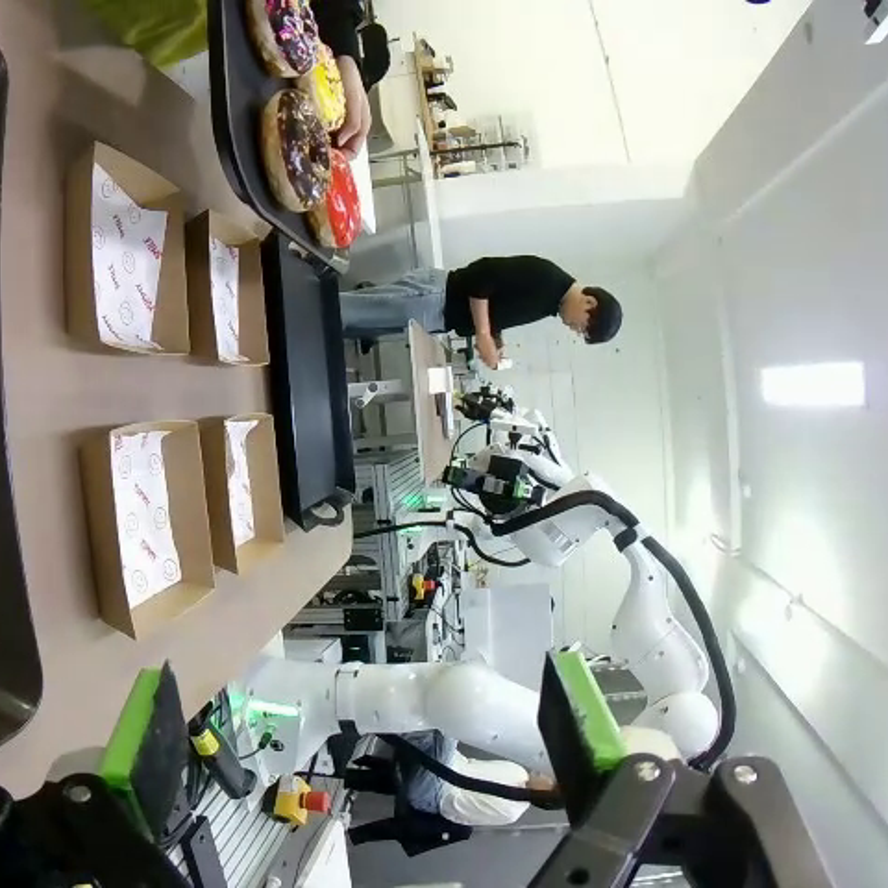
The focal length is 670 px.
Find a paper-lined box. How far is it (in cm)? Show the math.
Location: (252, 481)
Opposite edges: (236, 417), (251, 568)
Size in pixels = sqrt((251 - 236)**2 + (568 - 417)**2) = 152 px
Real size ~ 15.2 cm
Depth = focal length * real size / size in pixels = 670 * 15.2 / 152 = 67.0 cm
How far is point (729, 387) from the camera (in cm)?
337.3
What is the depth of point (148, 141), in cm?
52.4
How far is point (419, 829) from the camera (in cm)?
291.5
